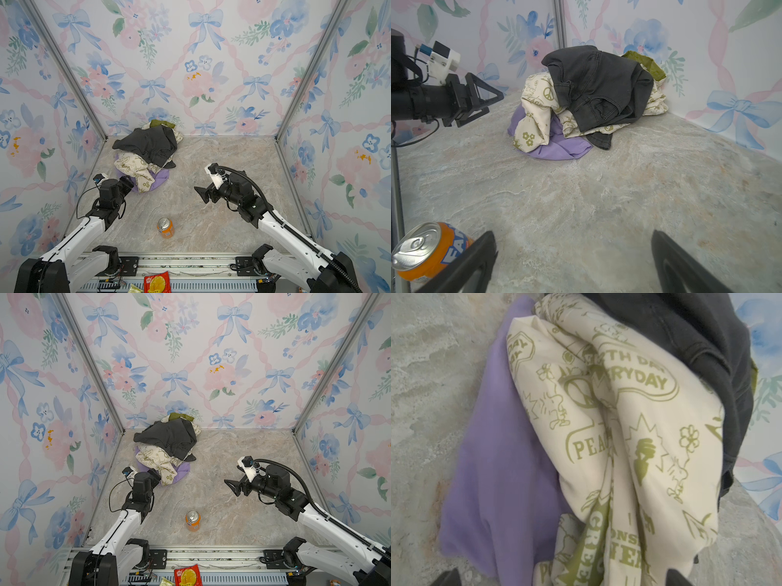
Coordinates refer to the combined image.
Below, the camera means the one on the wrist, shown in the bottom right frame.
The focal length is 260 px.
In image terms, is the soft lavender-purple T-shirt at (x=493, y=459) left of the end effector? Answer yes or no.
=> yes
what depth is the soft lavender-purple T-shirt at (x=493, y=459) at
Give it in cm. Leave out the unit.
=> 18
